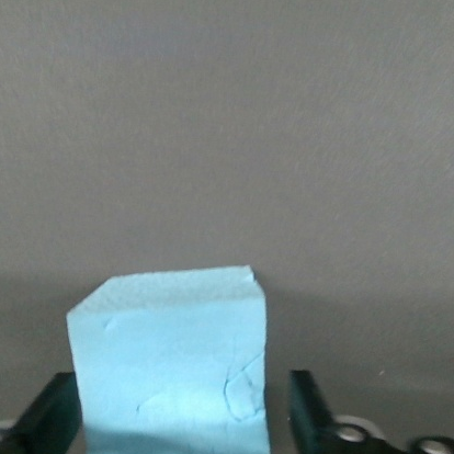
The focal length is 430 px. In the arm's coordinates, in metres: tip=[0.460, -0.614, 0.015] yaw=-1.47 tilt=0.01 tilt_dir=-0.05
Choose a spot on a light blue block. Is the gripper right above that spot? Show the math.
Light blue block: pixel (168, 343)
Spot straight below the gripper: (185, 404)
Gap right in the picture ≈ -0.003 m
Gap up in the picture ≈ 0.033 m
Picture right, in the arm's axes = (cos(yaw), sin(yaw)) = (cos(-1.47), sin(-1.47)) = (0.101, -0.995)
Picture up, in the arm's axes = (-sin(yaw), cos(yaw)) = (0.995, 0.101)
Move = gap right · picture right + gap up · picture up = -0.003 · (0.101, -0.995) + 0.033 · (0.995, 0.101) = (0.033, 0.006) m
Goal = tip + move = (0.460, -0.614) + (0.033, 0.006) = (0.493, -0.608) m
Distance to move = √(0.033² + 0.006²) = 0.034 m
Lined up (within 0.02 m)? 0.034 ≥ 0.02, so no
